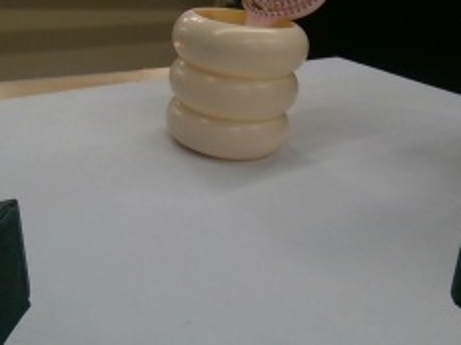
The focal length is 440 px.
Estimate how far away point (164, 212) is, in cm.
27.3
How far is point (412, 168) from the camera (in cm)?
37.2
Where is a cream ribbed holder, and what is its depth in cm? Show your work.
Position in the image: (232, 78)
Opposite edges: (170, 70), (297, 99)
Size in pixels = √((297 - 170)² + (99 - 70)²) = 130 px
True size ≈ 9.9 cm
Distance from the camera = focal length · true size / size in pixels = 440 · 9.9 / 130 = 33.5 cm
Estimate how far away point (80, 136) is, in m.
0.36
